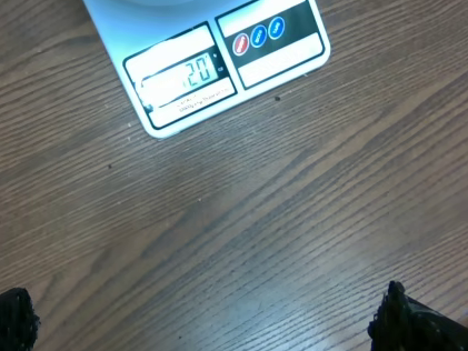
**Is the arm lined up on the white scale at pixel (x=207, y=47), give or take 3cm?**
No.

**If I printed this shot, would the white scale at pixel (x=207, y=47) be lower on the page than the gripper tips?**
No.

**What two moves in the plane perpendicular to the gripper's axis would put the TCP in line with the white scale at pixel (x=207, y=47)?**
3mm to the left, 45mm up.

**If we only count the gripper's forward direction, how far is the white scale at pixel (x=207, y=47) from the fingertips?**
207mm.

